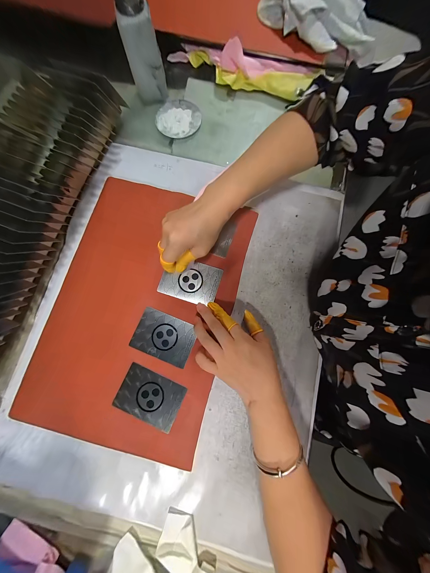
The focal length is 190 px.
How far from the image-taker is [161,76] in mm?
341

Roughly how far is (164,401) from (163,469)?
86 mm

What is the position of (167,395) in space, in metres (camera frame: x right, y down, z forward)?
(-0.065, 0.151, 0.266)

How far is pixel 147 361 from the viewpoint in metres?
0.275

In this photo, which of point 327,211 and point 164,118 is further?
point 164,118

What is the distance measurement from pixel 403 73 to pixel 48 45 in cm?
67.0

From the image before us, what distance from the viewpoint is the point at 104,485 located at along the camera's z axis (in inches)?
10.03

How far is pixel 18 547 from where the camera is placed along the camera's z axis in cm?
23.9

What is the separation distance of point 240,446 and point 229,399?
61mm

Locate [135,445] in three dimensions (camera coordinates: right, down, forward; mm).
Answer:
(-107, 215, 260)

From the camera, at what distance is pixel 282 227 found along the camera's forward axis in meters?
0.319

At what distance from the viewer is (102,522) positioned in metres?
0.248

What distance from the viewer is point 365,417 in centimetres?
16.0

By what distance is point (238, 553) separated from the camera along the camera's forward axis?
243 millimetres

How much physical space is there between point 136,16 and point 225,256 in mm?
353

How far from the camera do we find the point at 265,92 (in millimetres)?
377

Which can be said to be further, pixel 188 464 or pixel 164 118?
pixel 164 118

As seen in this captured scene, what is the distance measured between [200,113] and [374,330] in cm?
44.7

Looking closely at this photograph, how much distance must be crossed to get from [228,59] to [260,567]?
0.785m

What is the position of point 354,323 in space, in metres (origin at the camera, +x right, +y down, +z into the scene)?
(0.135, 0.036, 0.186)
